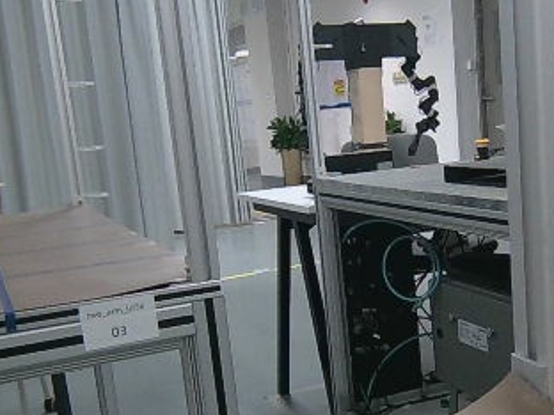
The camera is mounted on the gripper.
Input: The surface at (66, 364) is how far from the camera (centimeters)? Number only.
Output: 93.7
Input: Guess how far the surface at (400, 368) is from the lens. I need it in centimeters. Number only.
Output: 243.7
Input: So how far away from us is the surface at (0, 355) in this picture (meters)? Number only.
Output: 0.898
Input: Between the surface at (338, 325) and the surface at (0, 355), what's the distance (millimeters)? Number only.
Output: 1498
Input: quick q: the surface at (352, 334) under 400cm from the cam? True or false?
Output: true
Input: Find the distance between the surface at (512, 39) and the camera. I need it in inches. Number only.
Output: 15.0
